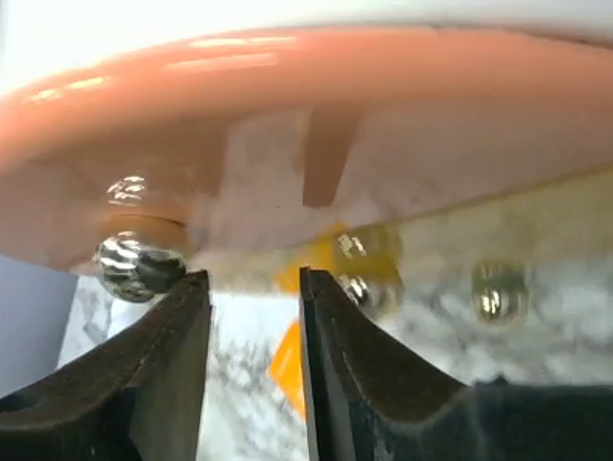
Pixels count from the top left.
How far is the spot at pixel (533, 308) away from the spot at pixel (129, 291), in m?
0.211
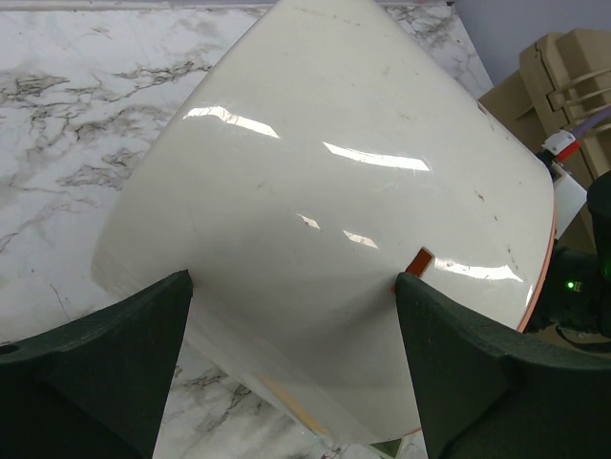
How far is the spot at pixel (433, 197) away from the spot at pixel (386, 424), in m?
0.109
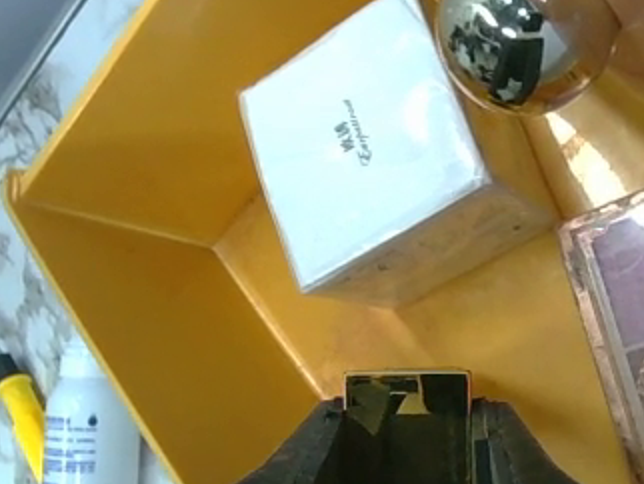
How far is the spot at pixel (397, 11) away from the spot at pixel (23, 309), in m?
0.363
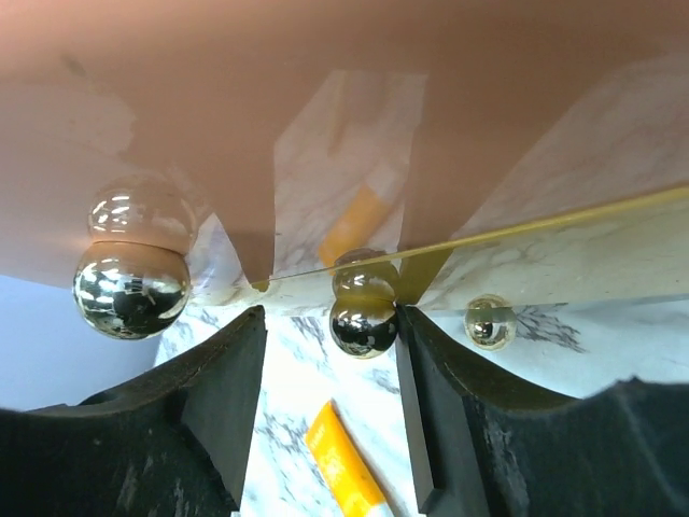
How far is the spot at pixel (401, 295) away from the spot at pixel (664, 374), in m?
0.136
